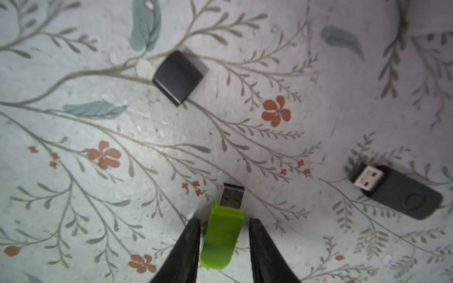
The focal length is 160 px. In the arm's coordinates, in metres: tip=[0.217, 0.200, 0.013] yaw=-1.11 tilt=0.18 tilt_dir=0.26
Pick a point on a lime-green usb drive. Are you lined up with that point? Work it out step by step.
Lime-green usb drive: at (222, 235)
Where the gripper would land: (225, 228)
Gap right in the image: about -0.002 m
Gap up in the image: about 0.002 m
Image right, in the arm's axes = (cos(yaw), sin(yaw)) = (cos(-1.11), sin(-1.11)) = (0.445, -0.896)
Image up, in the arm's axes = (-sin(yaw), cos(yaw)) = (0.896, 0.445)
Move = gap right * image right + gap up * image up = -0.002 * (0.445, -0.896) + 0.002 * (0.896, 0.445) = (0.001, 0.003) m
Target = tip + move = (0.217, 0.200) + (0.001, 0.003) = (0.218, 0.203) m
Length of the move = sqrt(0.001^2 + 0.003^2) = 0.003 m
Lined up (within 0.02 m)? 0.003 < 0.02, so yes
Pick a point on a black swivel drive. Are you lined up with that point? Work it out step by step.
Black swivel drive: at (397, 190)
Where the gripper would land: (225, 228)
Gap right in the image: about 0.092 m
Gap up in the image: about 0.027 m
Image right, in the arm's axes = (cos(yaw), sin(yaw)) = (cos(-1.11), sin(-1.11)) = (0.445, -0.896)
Image up, in the arm's axes = (-sin(yaw), cos(yaw)) = (0.896, 0.445)
Move = gap right * image right + gap up * image up = 0.092 * (0.445, -0.896) + 0.027 * (0.896, 0.445) = (0.065, -0.070) m
Target = tip + move = (0.217, 0.200) + (0.065, -0.070) = (0.282, 0.130) m
Length of the move = sqrt(0.065^2 + (-0.070)^2) = 0.096 m
Lined up (within 0.02 m)? 0.096 >= 0.02, so no
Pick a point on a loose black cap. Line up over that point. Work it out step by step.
Loose black cap: at (178, 77)
Where the gripper would land: (225, 228)
Gap right in the image: about -0.020 m
Gap up in the image: about 0.080 m
Image right, in the arm's axes = (cos(yaw), sin(yaw)) = (cos(-1.11), sin(-1.11)) = (0.445, -0.896)
Image up, in the arm's axes = (-sin(yaw), cos(yaw)) = (0.896, 0.445)
Move = gap right * image right + gap up * image up = -0.020 * (0.445, -0.896) + 0.080 * (0.896, 0.445) = (0.063, 0.054) m
Target = tip + move = (0.217, 0.200) + (0.063, 0.054) = (0.280, 0.254) m
Length of the move = sqrt(0.063^2 + 0.054^2) = 0.083 m
Lined up already (within 0.02 m)? 0.083 >= 0.02, so no
